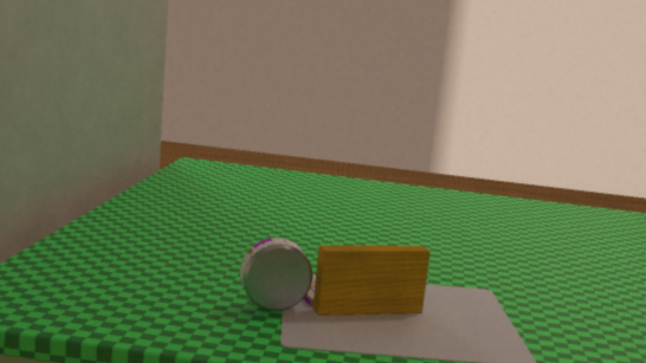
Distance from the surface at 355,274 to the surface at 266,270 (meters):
0.108 m
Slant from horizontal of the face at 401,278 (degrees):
90 degrees
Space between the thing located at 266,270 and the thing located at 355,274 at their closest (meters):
0.006 m
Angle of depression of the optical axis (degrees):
12 degrees
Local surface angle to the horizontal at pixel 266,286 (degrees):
90 degrees
